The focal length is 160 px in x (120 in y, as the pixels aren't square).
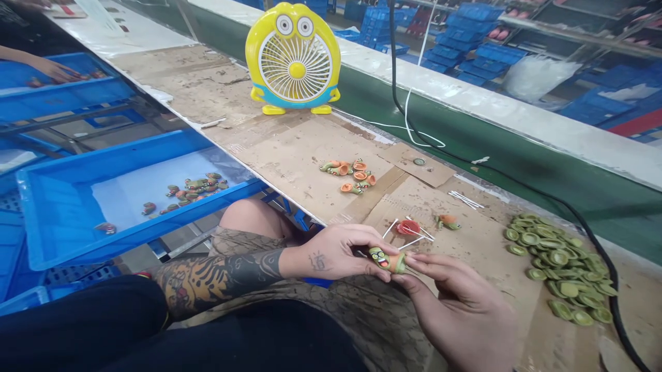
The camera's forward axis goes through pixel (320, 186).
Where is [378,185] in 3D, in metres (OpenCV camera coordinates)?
(0.148, -0.005, 0.411)

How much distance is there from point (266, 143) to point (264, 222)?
0.288 m

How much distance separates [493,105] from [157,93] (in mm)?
1346

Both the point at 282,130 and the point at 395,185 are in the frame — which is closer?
the point at 395,185

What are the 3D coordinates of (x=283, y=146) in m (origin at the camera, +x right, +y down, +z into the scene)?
(-0.104, -0.149, 0.450)

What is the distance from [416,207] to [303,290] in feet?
1.206

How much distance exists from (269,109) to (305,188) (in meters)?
0.387

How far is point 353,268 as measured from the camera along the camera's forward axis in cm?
19.6

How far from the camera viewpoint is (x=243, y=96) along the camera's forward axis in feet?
1.878

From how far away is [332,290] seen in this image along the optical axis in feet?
1.268

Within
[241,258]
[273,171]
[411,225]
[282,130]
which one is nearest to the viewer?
[241,258]

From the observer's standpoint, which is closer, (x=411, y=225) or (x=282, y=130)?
(x=411, y=225)

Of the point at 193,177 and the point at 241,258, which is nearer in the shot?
the point at 241,258

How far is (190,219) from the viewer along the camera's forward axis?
0.539m

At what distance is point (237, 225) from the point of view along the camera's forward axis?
0.409m

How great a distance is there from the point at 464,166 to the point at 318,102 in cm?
51.8

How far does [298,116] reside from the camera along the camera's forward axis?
0.531 meters

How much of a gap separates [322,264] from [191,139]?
2.618 feet

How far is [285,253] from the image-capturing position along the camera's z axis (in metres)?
0.225

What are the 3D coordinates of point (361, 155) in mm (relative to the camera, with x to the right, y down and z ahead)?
(116, -122, 461)

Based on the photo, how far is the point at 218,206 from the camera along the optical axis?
55.2 centimetres

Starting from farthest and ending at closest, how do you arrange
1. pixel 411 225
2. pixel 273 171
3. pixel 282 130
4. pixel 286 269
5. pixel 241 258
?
pixel 282 130 > pixel 273 171 > pixel 411 225 > pixel 241 258 > pixel 286 269

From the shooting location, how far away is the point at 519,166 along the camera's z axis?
0.515m
